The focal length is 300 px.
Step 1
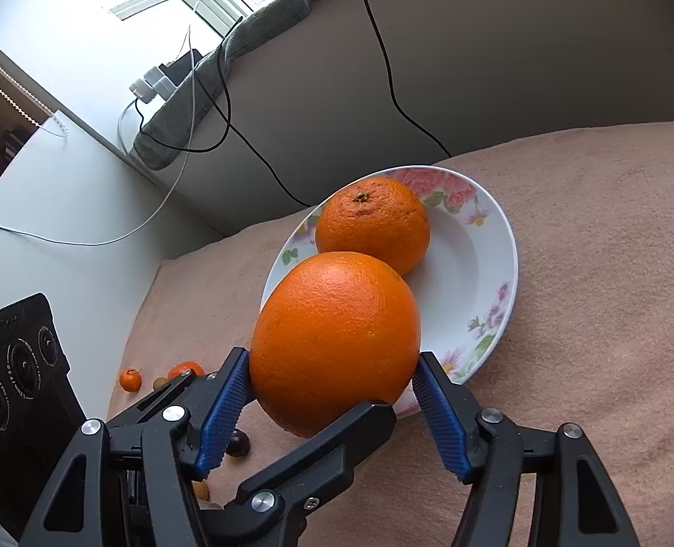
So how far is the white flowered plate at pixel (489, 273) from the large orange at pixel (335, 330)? About 10.0 centimetres.
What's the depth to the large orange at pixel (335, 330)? The depth is 8.9 centimetres.
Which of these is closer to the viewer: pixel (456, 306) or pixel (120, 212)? The closer one is pixel (456, 306).
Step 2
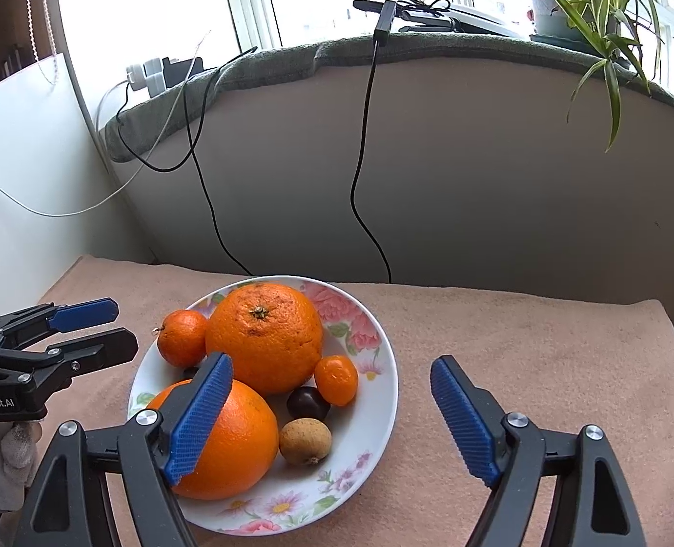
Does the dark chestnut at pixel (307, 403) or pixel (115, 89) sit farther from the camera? That's pixel (115, 89).
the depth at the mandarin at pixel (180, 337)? Roughly 16.9 centimetres.
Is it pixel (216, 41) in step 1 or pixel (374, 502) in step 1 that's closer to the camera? Pixel (374, 502) in step 1.
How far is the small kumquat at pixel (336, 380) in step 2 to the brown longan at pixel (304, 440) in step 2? They're about 3.7 centimetres apart.
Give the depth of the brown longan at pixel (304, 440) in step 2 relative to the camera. It's 13.0 centimetres away.
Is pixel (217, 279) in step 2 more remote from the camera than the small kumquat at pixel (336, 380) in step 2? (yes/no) Yes.
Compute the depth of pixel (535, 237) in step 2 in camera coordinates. Looks like 31.0 centimetres.
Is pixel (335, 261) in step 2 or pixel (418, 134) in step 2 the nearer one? Pixel (418, 134) in step 2 is closest.
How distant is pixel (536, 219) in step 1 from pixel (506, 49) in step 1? Straight line: 22.8 centimetres.
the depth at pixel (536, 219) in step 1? Estimated at 16.3 centimetres.
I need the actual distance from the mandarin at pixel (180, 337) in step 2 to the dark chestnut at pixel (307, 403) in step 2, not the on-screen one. The distance is about 9.0 centimetres.
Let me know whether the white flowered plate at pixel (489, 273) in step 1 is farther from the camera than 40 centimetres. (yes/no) No.
